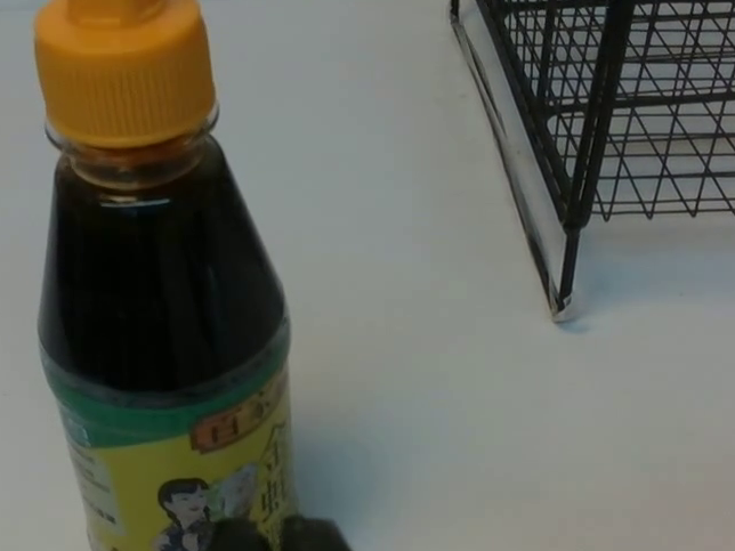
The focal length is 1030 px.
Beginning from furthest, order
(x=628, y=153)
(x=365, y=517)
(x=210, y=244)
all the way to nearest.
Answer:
(x=628, y=153)
(x=365, y=517)
(x=210, y=244)

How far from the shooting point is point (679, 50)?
1.546 ft

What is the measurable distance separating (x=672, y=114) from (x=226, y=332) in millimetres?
274

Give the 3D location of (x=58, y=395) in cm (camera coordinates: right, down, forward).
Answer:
(-6.1, 2.4, 19.8)

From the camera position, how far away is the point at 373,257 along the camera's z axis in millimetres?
366

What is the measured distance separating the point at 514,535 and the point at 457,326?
0.272ft

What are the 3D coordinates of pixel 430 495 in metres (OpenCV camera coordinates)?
(0.017, 0.060, 0.283)

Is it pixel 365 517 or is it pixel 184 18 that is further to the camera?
pixel 365 517

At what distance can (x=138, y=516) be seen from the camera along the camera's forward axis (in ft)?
0.69

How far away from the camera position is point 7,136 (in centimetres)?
42.8

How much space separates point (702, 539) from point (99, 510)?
0.512ft

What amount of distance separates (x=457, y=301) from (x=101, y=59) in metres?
0.22

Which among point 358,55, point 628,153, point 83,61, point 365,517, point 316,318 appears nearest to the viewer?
point 83,61

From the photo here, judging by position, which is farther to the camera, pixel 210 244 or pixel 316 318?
pixel 316 318

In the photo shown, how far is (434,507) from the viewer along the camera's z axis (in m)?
0.28

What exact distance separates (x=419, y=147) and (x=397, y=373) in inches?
5.17

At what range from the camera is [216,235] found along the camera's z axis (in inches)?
6.94

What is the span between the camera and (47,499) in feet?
0.91

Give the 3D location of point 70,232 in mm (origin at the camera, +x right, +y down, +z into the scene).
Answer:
(-50, -8, 172)

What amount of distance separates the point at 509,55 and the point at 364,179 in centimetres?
6.9

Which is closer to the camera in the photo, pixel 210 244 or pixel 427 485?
pixel 210 244

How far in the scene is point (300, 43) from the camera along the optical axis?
1.615 ft

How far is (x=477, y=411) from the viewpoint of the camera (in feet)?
1.01
